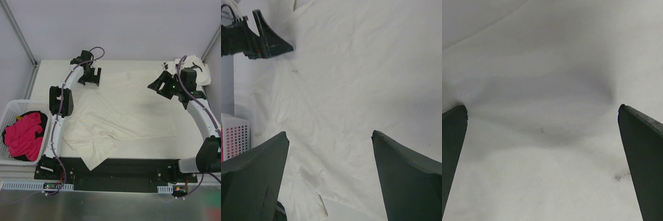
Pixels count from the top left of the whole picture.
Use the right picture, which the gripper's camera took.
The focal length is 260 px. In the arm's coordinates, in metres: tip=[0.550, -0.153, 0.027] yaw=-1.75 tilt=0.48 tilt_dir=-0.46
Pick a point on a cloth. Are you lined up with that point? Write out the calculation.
Cloth: at (549, 37)
Spot straight below the gripper: (539, 103)
Offset right in the picture ≈ 0.006 m
Offset up in the picture ≈ 0.042 m
Picture right, in the arm's axes = (cos(yaw), sin(yaw)) = (cos(-1.75), sin(-1.75)) = (-0.178, -0.984)
Picture up, in the arm's axes = (-sin(yaw), cos(yaw)) = (0.984, -0.178)
Move = offset right * picture right + offset up * picture up = 0.006 * (-0.178, -0.984) + 0.042 * (0.984, -0.178) = (0.040, -0.013) m
New position = tip + move = (0.550, -0.153) + (0.040, -0.013) = (0.590, -0.166) m
Length of the move = sqrt(0.040^2 + (-0.013)^2) = 0.042 m
Lined up (within 0.02 m)? 0.042 >= 0.02, so no
